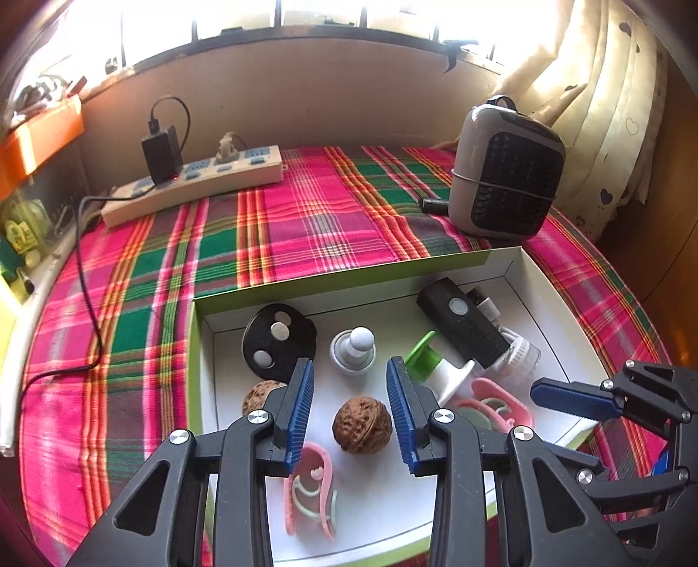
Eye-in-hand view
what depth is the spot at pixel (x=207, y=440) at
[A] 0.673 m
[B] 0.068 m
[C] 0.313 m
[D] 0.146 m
[B]
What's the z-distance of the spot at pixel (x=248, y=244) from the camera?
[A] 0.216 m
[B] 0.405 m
[A]
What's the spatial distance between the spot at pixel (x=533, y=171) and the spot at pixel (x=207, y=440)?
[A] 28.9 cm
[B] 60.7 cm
[A]
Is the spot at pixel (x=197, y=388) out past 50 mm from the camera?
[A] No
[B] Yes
[B]
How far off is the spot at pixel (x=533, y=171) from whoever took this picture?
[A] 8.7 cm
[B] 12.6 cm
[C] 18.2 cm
[C]
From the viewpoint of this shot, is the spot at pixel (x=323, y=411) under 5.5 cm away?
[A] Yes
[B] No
[B]
